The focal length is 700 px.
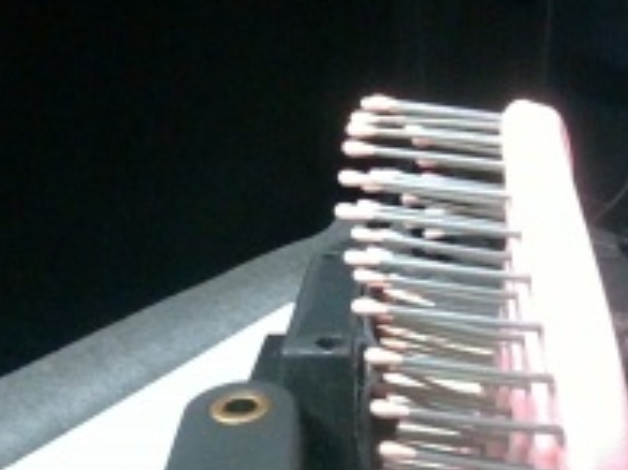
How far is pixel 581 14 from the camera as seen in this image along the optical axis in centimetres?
131.7

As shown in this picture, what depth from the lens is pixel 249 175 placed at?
1.501 meters

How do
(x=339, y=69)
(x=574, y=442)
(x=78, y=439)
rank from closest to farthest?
(x=574, y=442), (x=78, y=439), (x=339, y=69)

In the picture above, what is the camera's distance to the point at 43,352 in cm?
141.0

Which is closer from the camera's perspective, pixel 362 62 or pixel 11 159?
pixel 11 159

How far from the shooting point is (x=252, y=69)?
140.1 cm

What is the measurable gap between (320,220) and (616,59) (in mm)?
736

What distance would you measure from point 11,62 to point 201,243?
508mm

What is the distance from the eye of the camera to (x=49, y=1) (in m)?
1.158

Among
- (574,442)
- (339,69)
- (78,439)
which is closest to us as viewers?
(574,442)

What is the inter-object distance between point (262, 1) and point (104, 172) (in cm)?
43.1

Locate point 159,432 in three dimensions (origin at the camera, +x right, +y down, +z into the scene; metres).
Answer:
(-0.111, 0.145, 0.521)

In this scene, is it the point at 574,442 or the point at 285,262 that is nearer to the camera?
the point at 574,442

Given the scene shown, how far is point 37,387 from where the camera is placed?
140.6 centimetres

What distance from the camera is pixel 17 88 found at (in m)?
1.185

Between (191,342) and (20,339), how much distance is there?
311mm

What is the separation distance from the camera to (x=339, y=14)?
1.452 m

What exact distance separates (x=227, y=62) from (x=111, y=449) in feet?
3.209

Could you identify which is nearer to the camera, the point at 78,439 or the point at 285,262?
the point at 78,439

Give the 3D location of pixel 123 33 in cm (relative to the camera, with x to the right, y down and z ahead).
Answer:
(-31.6, -34.0, 124.2)

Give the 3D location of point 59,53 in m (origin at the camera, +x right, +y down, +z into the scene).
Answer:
(-0.407, -0.294, 1.198)

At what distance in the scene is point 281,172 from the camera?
1.543m

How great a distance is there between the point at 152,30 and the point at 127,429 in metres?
0.900
